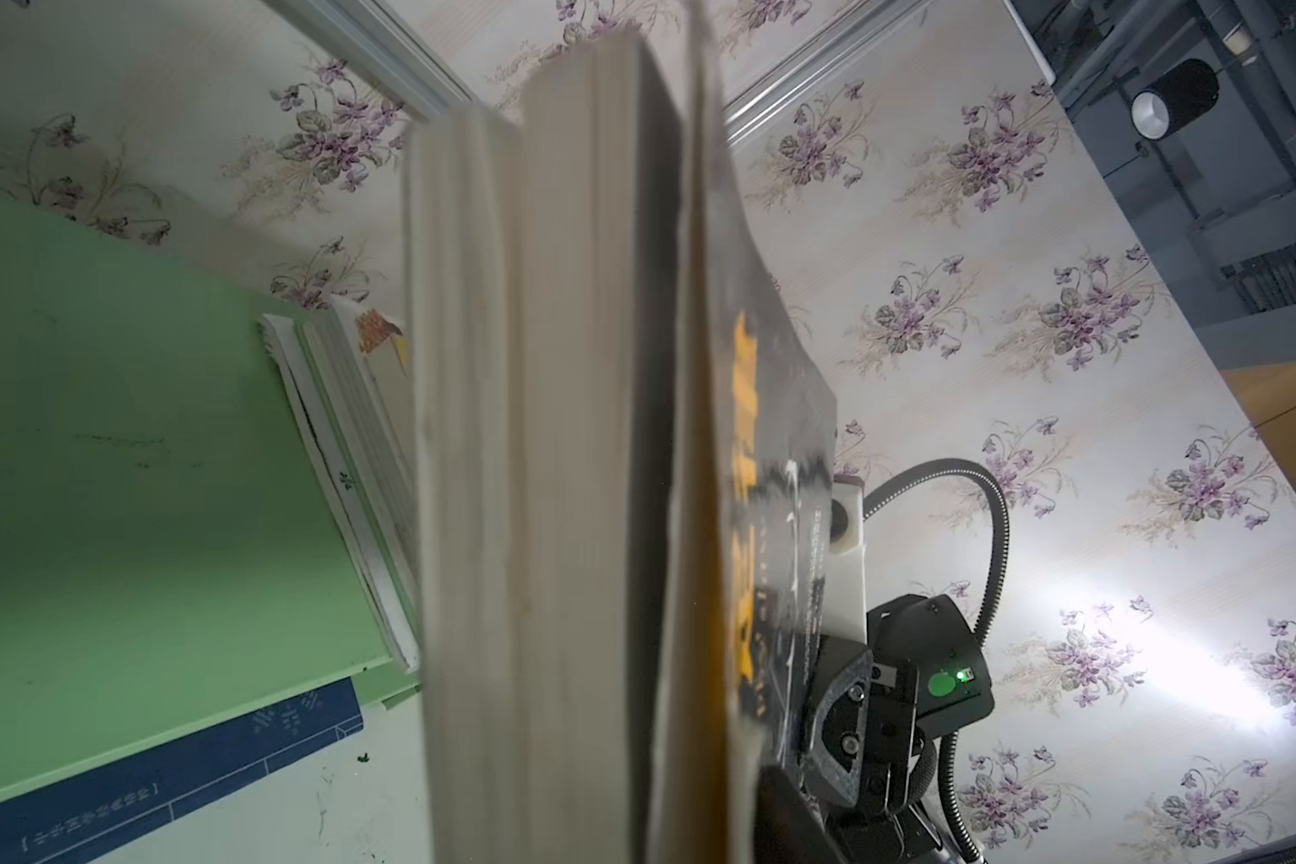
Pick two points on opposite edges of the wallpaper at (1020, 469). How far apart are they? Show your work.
Actual size ≈ 100.2 cm
Edges: (797, 104), (1250, 847)
Size in the image = √((1250 - 797)² + (847 - 104)²) = 870 px
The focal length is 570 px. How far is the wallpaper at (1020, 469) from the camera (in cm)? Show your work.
Depth = focal length × actual size / size in the image = 570 × 100.2 / 870 = 65.6 cm
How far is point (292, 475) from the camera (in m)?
0.263
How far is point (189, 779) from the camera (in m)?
0.284
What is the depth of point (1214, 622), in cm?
67.1
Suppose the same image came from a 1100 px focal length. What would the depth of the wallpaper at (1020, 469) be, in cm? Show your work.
Depth = focal length × actual size / size in the image = 1100 × 100.2 / 870 = 126.7 cm
